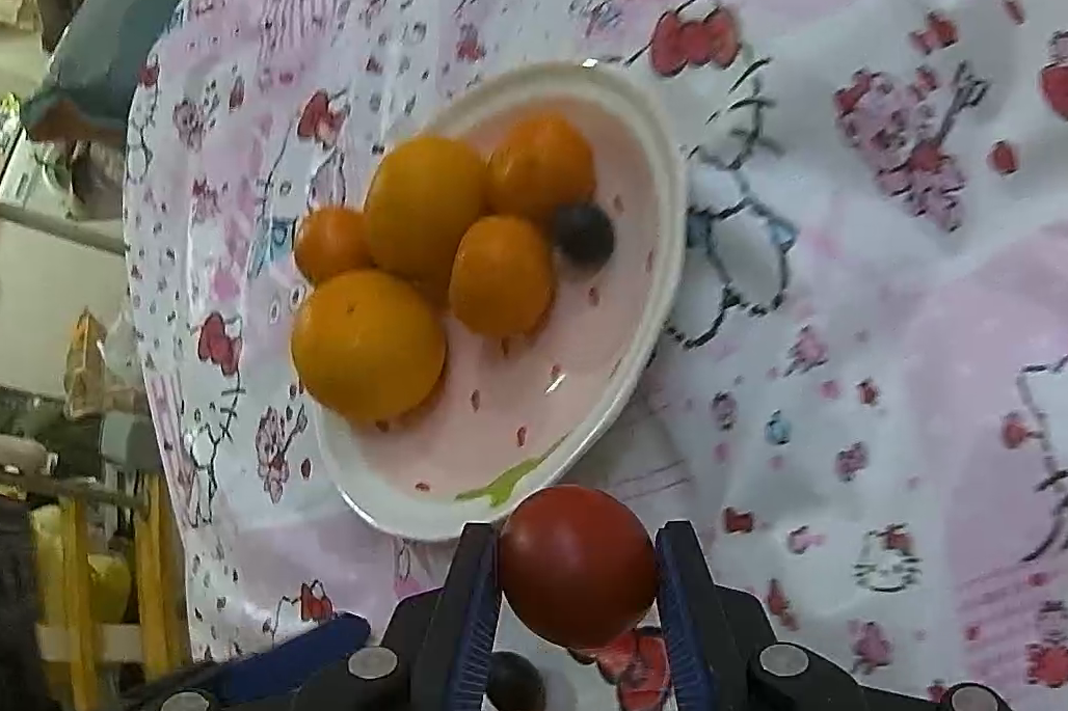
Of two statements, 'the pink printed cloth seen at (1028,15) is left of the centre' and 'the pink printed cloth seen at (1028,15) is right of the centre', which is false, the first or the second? The first.
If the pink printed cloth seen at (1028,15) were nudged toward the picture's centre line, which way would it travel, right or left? Left.
